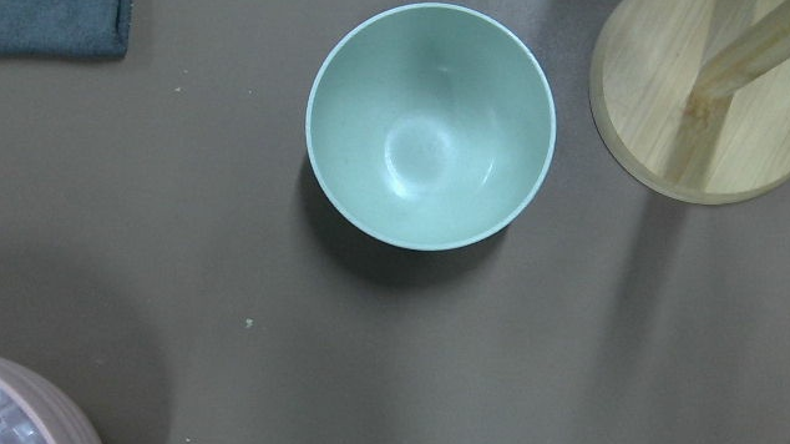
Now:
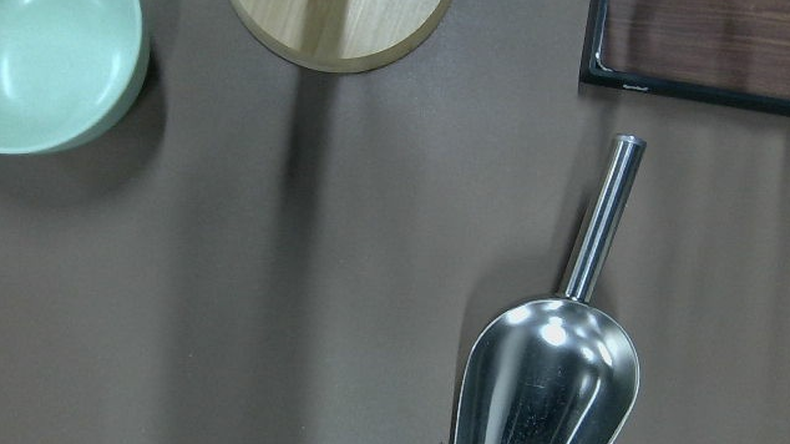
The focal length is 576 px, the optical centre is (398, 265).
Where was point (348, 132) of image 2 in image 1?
[689, 263]
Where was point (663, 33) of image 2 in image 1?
out of view
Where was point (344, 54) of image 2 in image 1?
[707, 188]
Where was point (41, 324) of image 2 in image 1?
[355, 397]
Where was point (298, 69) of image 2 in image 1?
[648, 192]
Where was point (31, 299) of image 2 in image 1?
[350, 371]
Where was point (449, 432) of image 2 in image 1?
out of view
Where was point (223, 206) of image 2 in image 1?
[552, 314]
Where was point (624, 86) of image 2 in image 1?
out of view
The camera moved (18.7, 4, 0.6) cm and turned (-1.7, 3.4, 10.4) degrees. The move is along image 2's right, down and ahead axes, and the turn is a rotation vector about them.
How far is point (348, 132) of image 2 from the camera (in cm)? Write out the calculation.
In image 1: (689, 263)
Lens distortion: small
Without the rotation = (689, 263) rotated by (1.7, -3.4, -10.4) degrees = (641, 198)
Shift in x = 641 - 348 = 293 px
Pixels from centre = 641 - 398 = 243 px
Depth = (focal length · move right - pixels from centre · move ahead) / shift = (576 · 18.7 - 243 · 0.6) / 293 = (10771.2 - 145.8) / 293 = 10625.4 / 293 = 36.3 cm
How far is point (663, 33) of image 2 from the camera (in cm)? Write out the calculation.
In image 1: out of view, so can't triangulate
Depth by eye ≈ 36.2 cm
